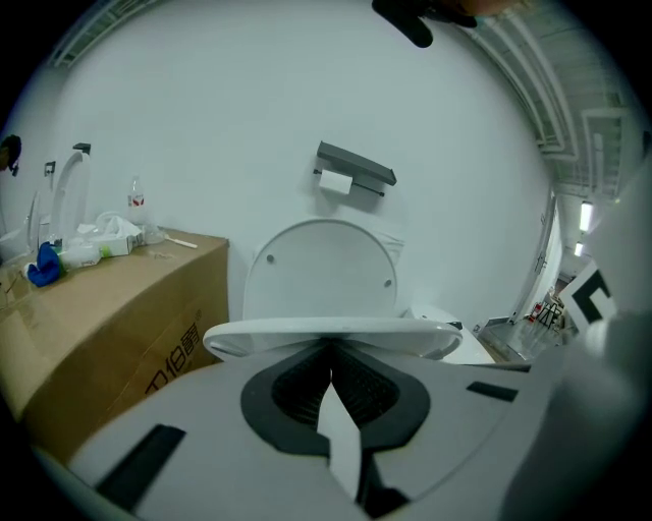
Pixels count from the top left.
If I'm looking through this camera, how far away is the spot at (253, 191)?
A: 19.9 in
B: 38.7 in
A
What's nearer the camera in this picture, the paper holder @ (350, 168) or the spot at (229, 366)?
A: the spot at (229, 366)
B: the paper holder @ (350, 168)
A
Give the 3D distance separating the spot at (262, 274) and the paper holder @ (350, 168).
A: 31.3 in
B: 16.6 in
B
